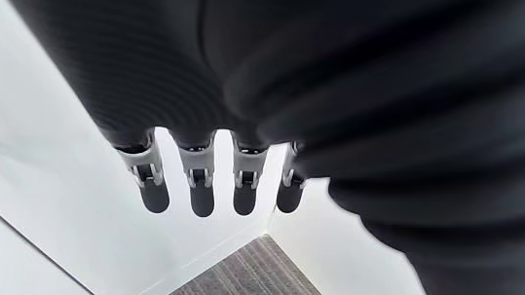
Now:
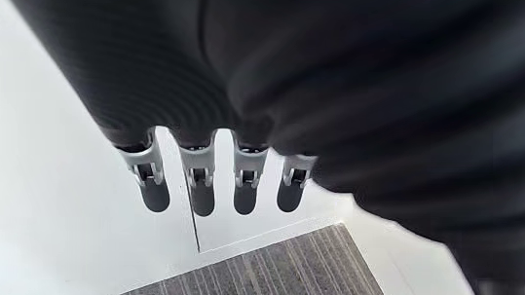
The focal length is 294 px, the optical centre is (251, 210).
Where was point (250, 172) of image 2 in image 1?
on the gripper
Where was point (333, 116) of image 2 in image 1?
on the gripper
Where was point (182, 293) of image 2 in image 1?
out of view
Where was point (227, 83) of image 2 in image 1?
on the gripper
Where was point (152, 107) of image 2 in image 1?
on the gripper
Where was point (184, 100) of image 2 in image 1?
on the gripper
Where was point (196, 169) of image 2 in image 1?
on the gripper
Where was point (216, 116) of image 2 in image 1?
on the gripper
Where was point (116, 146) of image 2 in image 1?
on the gripper
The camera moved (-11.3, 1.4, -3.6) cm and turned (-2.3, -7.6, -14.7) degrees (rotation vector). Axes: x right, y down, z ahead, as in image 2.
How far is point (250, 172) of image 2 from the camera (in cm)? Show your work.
In image 1: it moves with the camera, so can't triangulate
Depth ≈ 15.7 cm
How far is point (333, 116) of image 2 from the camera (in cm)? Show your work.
In image 1: it moves with the camera, so can't triangulate
Depth ≈ 6.3 cm
